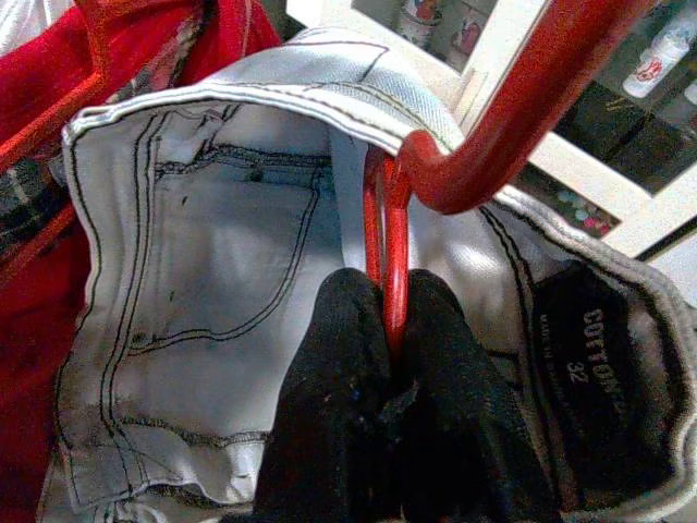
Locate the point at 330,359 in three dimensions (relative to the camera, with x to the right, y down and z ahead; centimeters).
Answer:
(-0.3, 1.5, 6.4)

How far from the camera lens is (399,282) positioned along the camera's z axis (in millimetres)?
77

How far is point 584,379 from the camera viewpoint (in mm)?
89

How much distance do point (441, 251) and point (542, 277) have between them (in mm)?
26

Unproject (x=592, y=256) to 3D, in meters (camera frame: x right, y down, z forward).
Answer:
(0.043, 0.000, 0.078)

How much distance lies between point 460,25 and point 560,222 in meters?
0.851

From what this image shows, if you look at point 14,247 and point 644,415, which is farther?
point 14,247

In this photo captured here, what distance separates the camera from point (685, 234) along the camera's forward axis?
2.327 feet

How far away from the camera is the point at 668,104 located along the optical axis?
0.648 meters

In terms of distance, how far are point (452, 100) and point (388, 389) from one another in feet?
2.591

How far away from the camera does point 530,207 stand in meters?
0.078

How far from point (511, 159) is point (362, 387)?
3.5cm

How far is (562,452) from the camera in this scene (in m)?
0.093

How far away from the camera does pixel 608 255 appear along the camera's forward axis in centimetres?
7.7

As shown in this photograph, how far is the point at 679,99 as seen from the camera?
642mm

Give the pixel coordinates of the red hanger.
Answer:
(436,175)

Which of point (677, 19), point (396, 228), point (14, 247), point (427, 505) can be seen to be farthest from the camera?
point (677, 19)

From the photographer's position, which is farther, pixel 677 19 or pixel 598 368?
pixel 677 19
